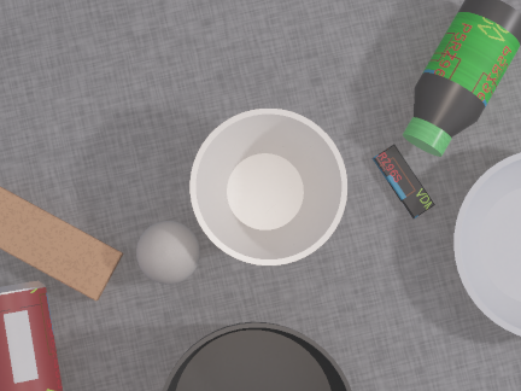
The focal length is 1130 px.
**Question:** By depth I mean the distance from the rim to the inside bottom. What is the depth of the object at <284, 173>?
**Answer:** 50 millimeters

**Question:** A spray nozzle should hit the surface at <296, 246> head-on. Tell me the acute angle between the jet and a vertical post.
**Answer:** 69 deg

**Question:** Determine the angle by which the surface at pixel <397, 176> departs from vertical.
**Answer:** 89 deg

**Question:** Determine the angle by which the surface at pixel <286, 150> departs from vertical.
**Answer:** 25 deg

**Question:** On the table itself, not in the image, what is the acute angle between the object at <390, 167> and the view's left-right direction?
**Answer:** 57 deg

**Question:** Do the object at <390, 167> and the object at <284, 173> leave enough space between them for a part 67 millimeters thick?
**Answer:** no

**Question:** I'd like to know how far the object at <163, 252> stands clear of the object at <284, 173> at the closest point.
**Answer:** 15 millimeters

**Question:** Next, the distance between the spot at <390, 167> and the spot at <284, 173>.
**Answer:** 73 millimeters

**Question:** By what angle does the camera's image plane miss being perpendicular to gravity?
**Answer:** 4 deg

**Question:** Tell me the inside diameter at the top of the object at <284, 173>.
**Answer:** 94 millimeters

